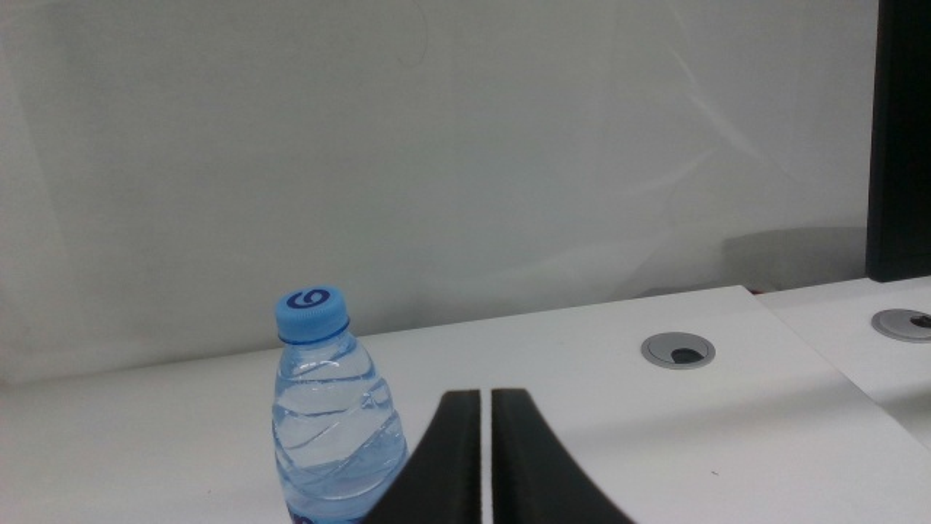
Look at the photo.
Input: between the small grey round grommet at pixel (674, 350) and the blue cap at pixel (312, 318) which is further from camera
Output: The small grey round grommet
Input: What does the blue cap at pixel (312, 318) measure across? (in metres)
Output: 0.029 metres
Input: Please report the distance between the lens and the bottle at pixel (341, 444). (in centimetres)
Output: 29.1 centimetres
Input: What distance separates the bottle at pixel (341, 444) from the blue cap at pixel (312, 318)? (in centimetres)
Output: 5.9 centimetres
